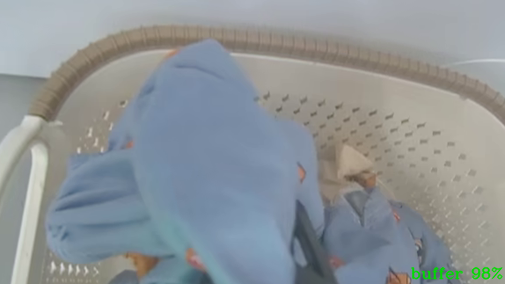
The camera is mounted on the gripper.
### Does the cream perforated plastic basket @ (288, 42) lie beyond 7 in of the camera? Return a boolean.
true

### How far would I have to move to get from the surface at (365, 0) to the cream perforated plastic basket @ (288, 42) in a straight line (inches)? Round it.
2 in

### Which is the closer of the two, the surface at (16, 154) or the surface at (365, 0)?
the surface at (16, 154)

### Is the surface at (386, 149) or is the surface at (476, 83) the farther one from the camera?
the surface at (386, 149)

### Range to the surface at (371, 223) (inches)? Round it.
10 in

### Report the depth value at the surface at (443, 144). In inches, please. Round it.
11 in

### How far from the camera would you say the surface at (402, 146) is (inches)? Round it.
12 in

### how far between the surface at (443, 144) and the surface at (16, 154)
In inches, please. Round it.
10 in

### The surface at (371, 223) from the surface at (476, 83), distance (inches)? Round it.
4 in

